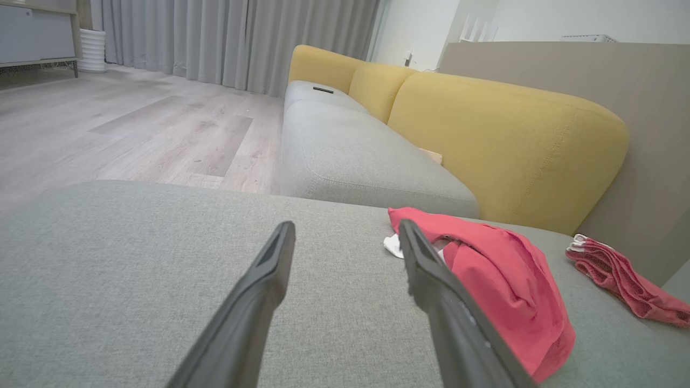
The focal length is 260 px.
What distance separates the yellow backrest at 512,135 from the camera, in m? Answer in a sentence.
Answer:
The distance between the lens and the yellow backrest at 512,135 is 0.772m.
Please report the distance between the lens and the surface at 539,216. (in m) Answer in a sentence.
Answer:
The surface at 539,216 appears at a camera distance of 0.757m.
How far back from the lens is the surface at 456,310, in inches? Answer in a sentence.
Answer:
The camera is separated from the surface at 456,310 by 2.6in.
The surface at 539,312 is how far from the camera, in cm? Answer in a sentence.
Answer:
The surface at 539,312 sits 25.0cm from the camera.
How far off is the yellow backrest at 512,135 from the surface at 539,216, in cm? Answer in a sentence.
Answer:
In the real scene, the surface at 539,216 and the yellow backrest at 512,135 are separated by 25.3cm, point to point.
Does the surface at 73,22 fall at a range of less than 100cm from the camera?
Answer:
nope
